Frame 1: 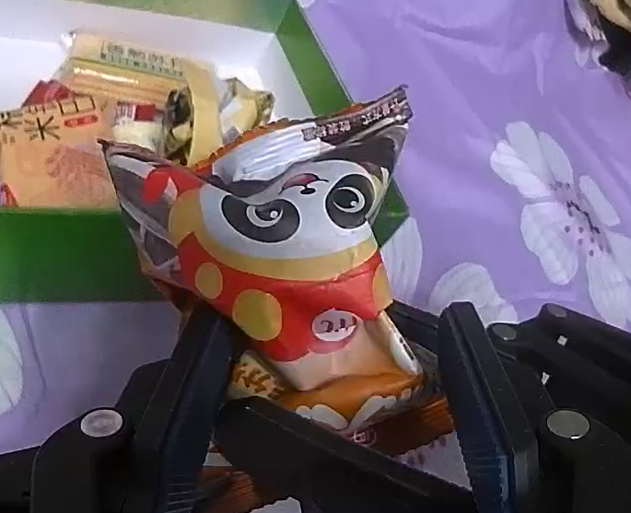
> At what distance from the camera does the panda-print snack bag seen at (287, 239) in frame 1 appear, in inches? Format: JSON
{"value_in": 4.2}
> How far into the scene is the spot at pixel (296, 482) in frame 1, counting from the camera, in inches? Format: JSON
{"value_in": 3.9}
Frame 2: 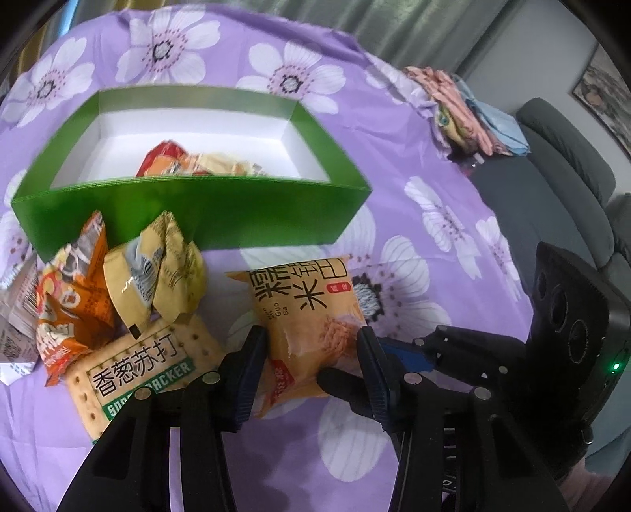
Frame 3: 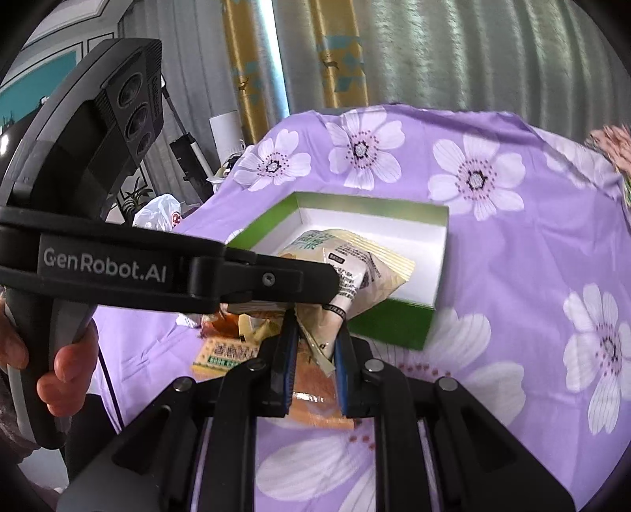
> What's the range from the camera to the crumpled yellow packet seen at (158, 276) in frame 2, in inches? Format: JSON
{"value_in": 4.1}
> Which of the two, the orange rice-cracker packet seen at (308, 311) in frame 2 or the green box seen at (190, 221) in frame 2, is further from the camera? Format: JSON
{"value": "green box"}
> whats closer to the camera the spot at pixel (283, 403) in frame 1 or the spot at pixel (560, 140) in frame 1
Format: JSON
{"value": "spot at pixel (283, 403) in frame 1"}
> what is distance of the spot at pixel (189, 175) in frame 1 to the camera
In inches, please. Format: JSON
{"value_in": 4.7}
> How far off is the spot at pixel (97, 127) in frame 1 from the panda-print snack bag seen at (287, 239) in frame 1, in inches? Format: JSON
{"value_in": 7.0}
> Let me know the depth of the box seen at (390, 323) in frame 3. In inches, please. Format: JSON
{"value_in": 8.3}
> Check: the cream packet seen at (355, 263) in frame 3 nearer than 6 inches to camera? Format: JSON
{"value": true}
